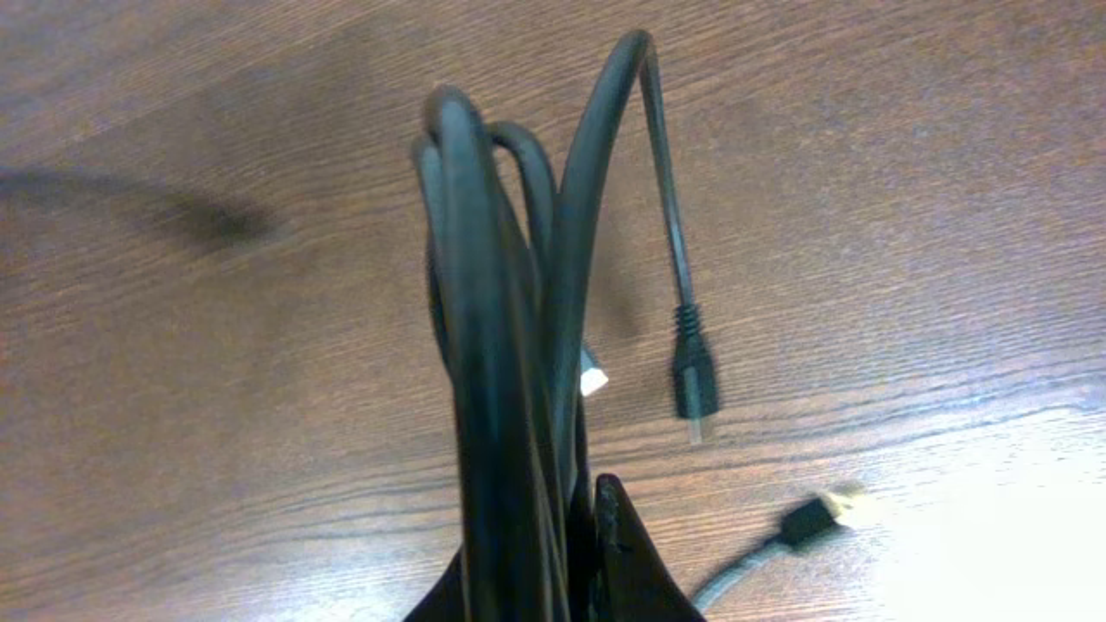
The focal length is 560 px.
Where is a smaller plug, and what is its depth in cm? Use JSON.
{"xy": [693, 361], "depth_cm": 26.5}
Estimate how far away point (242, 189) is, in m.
0.317
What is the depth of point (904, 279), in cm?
24.4
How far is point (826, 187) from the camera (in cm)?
25.0
